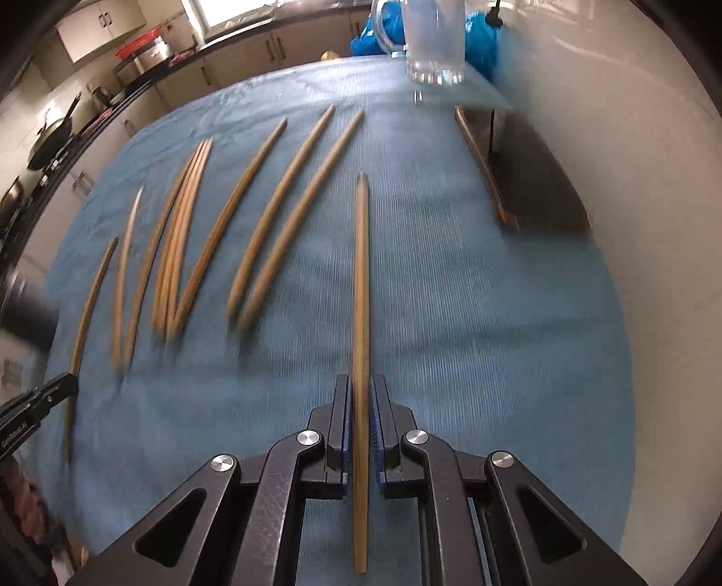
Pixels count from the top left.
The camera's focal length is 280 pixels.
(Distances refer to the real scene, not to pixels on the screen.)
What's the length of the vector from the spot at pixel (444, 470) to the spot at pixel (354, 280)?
11.3 centimetres
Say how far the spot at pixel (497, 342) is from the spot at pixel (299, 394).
10.5 centimetres
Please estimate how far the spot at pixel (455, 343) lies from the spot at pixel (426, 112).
23.7 centimetres
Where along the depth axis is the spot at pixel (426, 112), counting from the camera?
22.2 centimetres
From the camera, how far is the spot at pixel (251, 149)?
23.0 centimetres
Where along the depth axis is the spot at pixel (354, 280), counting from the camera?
15.6 centimetres
